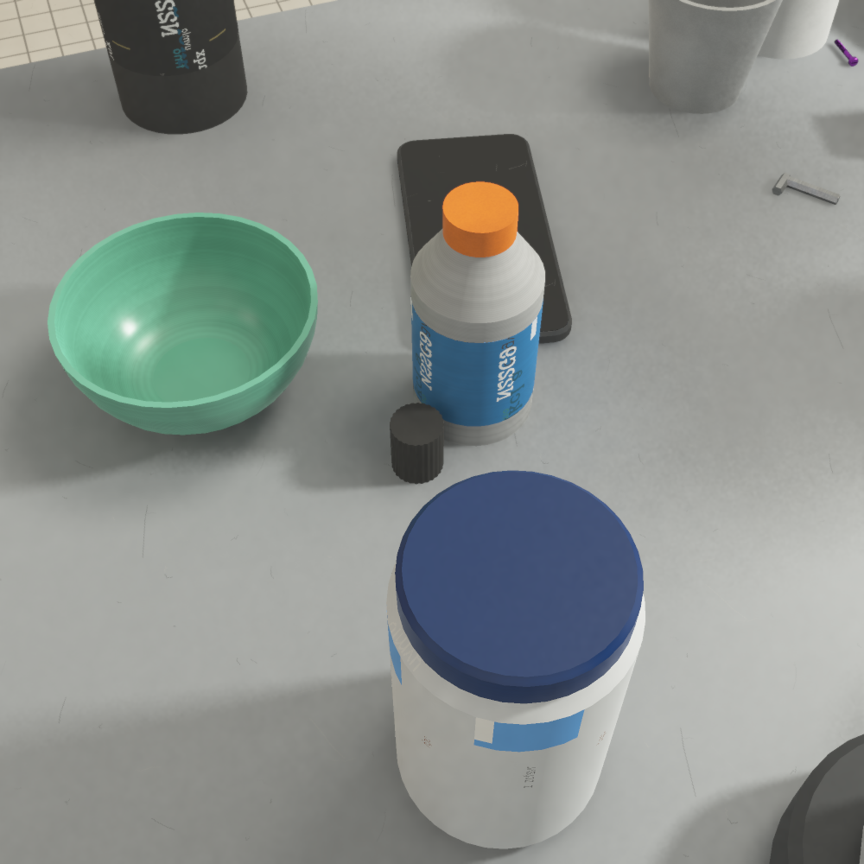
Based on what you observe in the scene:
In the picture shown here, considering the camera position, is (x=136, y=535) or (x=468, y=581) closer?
(x=468, y=581)

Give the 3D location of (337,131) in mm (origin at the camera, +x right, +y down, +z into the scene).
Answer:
(-56, -176, 668)

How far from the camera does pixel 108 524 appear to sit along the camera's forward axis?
503mm

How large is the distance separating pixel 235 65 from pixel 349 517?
11.98 inches

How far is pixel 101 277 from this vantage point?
0.54 meters

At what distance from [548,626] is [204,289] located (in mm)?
314

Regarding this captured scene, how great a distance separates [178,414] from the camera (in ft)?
1.58

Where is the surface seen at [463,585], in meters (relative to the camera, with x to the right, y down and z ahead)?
(0.009, 0.044, 0.327)

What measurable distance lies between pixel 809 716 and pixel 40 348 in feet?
1.29

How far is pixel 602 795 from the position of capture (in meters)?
0.43

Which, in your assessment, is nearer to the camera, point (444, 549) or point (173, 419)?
point (444, 549)

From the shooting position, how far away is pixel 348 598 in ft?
1.58

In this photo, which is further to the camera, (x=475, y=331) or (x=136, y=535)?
(x=136, y=535)

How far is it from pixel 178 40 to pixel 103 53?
0.12 meters

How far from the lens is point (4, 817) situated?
42.5 centimetres

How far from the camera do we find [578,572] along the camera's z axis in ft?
1.08

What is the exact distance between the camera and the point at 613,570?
1.082 ft
